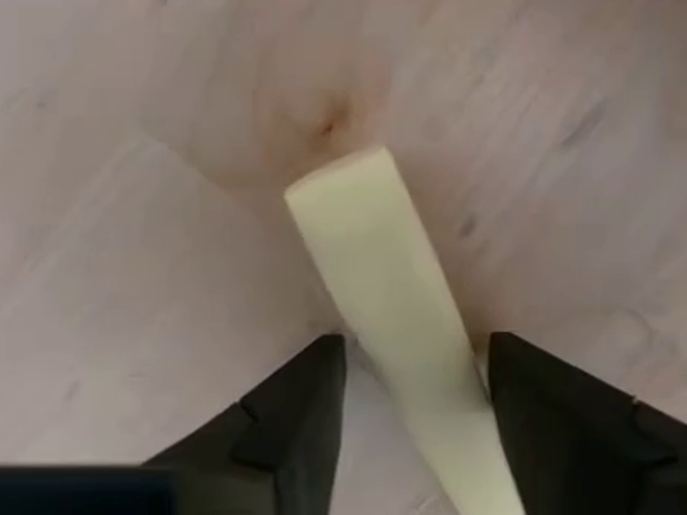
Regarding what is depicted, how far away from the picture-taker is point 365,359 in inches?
3.90

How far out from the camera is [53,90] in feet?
0.276

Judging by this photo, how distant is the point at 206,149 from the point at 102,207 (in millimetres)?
19

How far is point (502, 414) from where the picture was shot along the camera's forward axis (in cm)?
9.6

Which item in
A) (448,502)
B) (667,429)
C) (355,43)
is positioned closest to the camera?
(667,429)

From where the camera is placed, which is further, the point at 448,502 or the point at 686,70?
the point at 448,502

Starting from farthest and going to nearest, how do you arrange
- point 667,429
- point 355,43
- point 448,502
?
point 448,502 > point 355,43 > point 667,429

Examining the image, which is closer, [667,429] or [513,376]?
[667,429]

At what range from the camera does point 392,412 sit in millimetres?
102

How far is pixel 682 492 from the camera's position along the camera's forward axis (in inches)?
1.97

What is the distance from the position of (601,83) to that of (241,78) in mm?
59

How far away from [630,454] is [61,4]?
9.5 centimetres

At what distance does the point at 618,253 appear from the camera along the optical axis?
9.9 centimetres

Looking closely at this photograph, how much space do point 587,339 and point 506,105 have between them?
0.048 m

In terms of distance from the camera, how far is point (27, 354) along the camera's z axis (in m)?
0.096

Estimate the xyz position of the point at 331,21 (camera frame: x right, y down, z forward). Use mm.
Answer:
(-2, -36, 84)

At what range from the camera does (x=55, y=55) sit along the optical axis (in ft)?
0.271

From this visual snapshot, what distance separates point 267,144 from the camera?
8.9cm

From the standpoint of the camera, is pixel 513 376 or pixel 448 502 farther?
pixel 448 502

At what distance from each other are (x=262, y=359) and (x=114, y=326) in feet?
0.086

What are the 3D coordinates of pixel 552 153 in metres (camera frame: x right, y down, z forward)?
(0.036, -0.018, 0.093)

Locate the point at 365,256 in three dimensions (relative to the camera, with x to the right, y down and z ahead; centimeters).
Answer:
(0.4, 0.0, 8.7)
